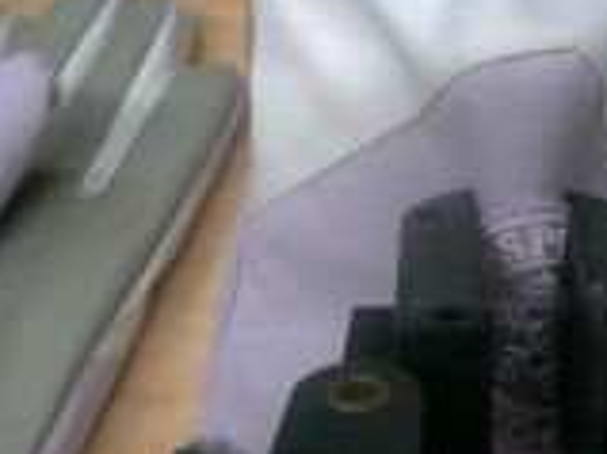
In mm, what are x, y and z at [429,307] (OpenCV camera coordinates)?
(12, 8, 79)

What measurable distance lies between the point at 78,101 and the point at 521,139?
0.199 meters

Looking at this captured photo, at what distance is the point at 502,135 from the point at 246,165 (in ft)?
0.565

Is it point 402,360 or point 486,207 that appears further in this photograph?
point 486,207

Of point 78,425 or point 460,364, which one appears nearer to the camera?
point 460,364

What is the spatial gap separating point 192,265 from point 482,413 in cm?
18.8

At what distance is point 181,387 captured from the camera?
239 mm

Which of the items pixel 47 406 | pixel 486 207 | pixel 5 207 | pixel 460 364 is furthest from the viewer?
pixel 5 207

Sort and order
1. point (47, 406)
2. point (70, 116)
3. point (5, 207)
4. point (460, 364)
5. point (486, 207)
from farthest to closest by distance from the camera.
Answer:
point (70, 116) → point (5, 207) → point (47, 406) → point (486, 207) → point (460, 364)

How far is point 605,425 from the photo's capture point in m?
0.075

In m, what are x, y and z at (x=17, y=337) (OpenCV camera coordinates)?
(-0.073, 0.029, 0.230)

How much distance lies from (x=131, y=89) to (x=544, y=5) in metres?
0.186

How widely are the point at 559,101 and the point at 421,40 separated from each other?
21 mm

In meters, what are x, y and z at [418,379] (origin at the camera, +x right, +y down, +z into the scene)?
(0.011, 0.014, 0.077)

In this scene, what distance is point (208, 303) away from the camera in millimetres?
250

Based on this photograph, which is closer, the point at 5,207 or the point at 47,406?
the point at 47,406

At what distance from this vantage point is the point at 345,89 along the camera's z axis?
123mm

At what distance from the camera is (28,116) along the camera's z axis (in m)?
0.227

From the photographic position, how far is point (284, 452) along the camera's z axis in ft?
0.214

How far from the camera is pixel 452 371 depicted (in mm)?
76

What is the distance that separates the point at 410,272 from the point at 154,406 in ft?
0.545

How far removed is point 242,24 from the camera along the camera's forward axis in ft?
1.003

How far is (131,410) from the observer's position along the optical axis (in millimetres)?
240
